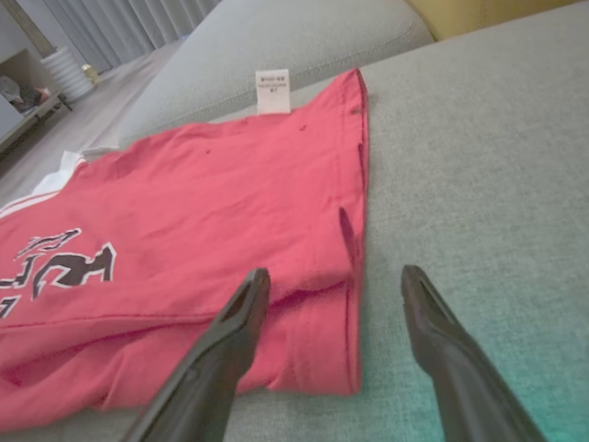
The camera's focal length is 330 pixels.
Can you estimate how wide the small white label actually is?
Somewhere near 2.5 cm.
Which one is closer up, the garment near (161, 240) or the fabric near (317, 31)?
The garment sits closer.
